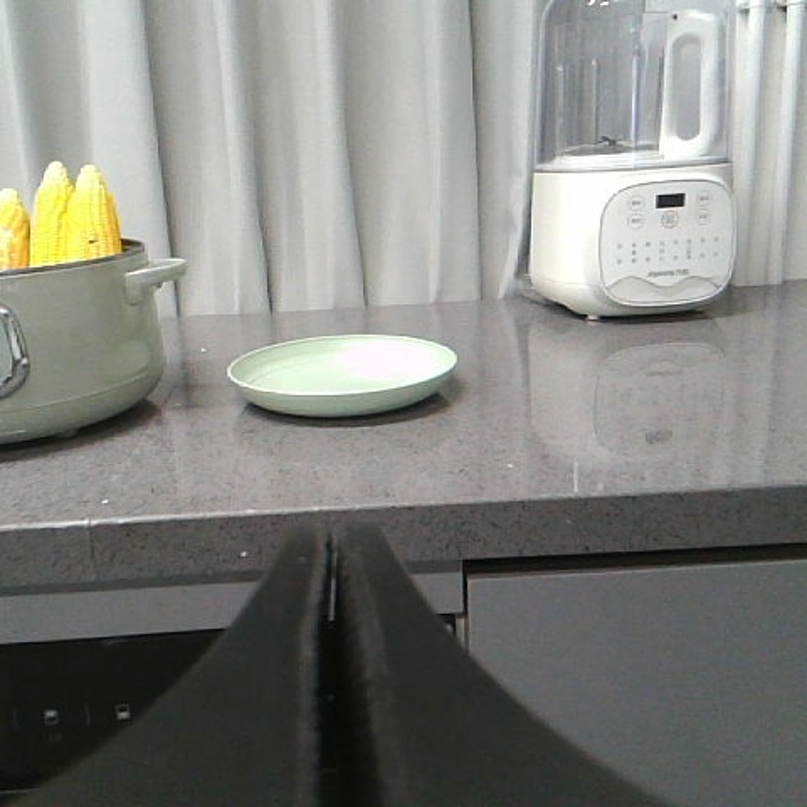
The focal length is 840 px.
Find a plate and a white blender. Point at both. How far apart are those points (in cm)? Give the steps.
Plate: at (353, 374), depth ≈ 75.1 cm
White blender: at (632, 214), depth ≈ 87.6 cm
Difference across the image ≈ 33.5 cm
Depth difference = 87.6 − 75.1 = 12.5 cm
Straight-line distance = √(difference across the image² + depth difference²) = √(33.5² + 12.5²) = 35.8 cm
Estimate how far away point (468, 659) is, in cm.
8.4
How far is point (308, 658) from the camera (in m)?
0.083
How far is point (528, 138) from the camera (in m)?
1.043
